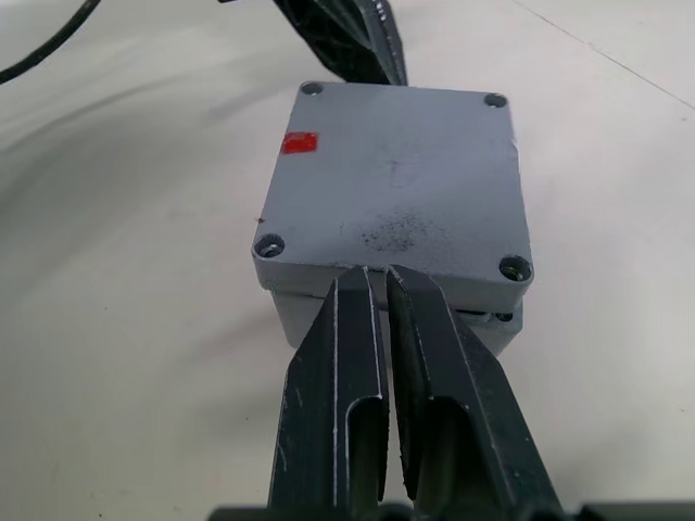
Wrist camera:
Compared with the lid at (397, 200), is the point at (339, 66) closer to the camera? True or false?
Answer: False.
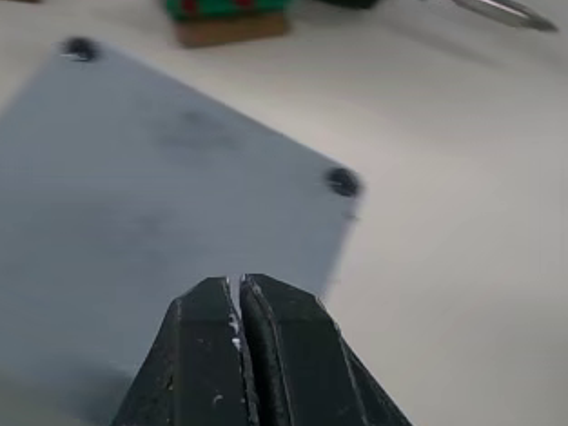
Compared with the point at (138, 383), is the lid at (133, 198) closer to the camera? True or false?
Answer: False.
